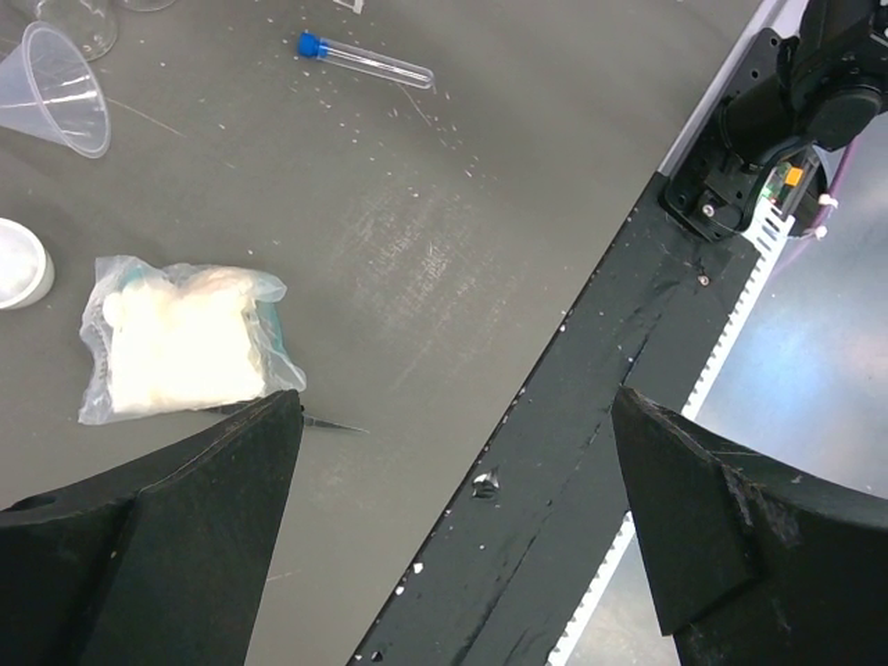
1. Moving forward 20 centimeters along where it's aimed, does the hand stay short of the black rail? Write 1 for yes and 0 for no.
0
2. What is the lateral distance, with direction, from the gripper tips to the loose blue-capped tube?
Left: 6.1 centimeters
3. How far should the hand move laterally to line up with the black rail?
Right: 9.0 centimeters
4. Give me the range from the camera to the loose blue-capped tube.
35.6 centimeters
